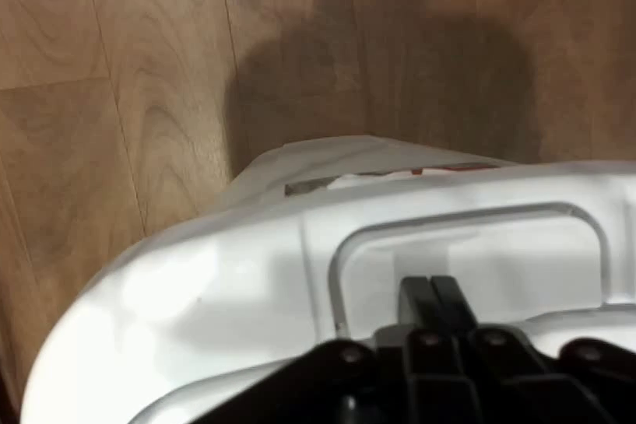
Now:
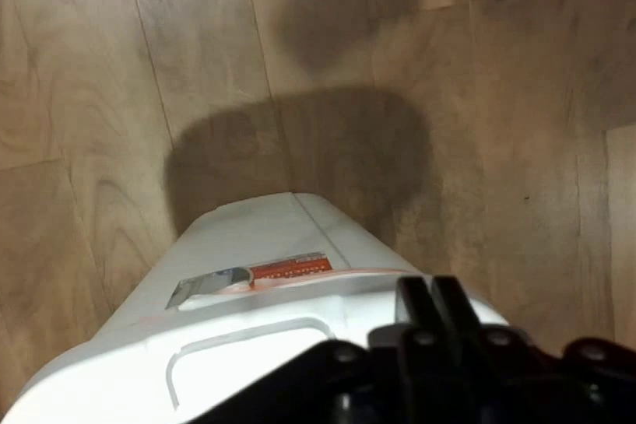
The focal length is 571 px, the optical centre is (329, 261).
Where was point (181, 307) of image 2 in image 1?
[328, 188]
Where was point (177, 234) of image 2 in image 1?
[233, 174]
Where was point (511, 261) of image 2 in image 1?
hidden
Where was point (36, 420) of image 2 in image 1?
[112, 337]
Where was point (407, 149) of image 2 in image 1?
[505, 96]
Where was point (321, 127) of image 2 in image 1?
[408, 63]
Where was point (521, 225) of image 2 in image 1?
hidden
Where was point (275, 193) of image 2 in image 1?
[348, 136]
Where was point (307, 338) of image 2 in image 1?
[558, 238]
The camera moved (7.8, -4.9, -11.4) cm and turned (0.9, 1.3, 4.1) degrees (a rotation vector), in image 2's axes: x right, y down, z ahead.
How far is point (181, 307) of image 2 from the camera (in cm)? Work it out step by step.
In image 1: (328, 188)
Lens distortion: small
Without the rotation = (328, 188) rotated by (-0.9, -1.3, -4.1) degrees = (310, 198)
Shift in x = 310 - 181 = 129 px
Pixels from centre = 310 - 329 = -19 px
Depth = (focal length * move right - pixels from centre * move ahead) / shift = (571 * 7.8 - (-19) * (-11.4)) / 129 = (4453.8 - 216.6) / 129 = 4237.2 / 129 = 32.8 cm
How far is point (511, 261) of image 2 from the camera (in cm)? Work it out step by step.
In image 1: hidden, so can't triangulate
Estimated depth: about 93.9 cm
